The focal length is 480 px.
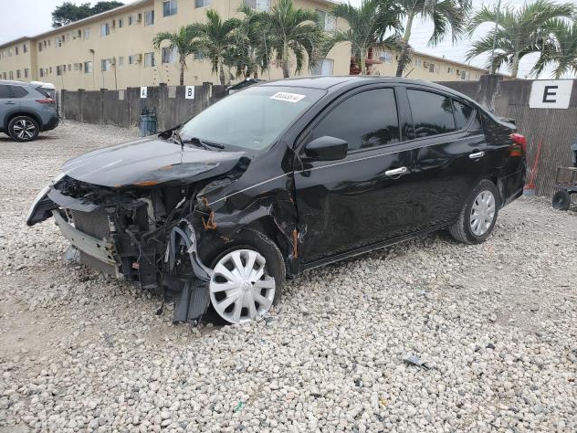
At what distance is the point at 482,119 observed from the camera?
5.01m

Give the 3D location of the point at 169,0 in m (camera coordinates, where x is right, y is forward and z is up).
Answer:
(-6.81, 27.73, 12.35)

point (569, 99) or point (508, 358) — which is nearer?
point (508, 358)

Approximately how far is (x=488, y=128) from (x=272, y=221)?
292cm

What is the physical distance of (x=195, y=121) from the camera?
4.40 metres

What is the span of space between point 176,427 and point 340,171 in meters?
2.14

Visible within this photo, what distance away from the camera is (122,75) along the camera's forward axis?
33272 millimetres

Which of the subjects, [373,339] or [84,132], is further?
[84,132]

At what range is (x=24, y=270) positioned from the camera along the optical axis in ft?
13.8

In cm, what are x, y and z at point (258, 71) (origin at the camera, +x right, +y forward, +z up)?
(-130, 2122, 633)

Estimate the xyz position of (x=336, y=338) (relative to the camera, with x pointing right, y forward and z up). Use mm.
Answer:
(318, 3216, -809)

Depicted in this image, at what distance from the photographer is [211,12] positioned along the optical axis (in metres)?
18.8

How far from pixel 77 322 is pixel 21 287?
2.82 ft

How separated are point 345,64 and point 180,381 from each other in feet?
91.0

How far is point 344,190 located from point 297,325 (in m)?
1.09

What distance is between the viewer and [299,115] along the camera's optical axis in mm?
3617

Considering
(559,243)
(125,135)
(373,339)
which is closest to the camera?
(373,339)

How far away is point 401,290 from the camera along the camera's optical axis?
4.00 meters

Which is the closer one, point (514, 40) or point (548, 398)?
point (548, 398)

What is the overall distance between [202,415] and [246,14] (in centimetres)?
1777

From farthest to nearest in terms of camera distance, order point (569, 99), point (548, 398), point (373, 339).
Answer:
point (569, 99), point (373, 339), point (548, 398)

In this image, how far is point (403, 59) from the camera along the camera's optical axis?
15.6 metres

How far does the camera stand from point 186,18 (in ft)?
86.6
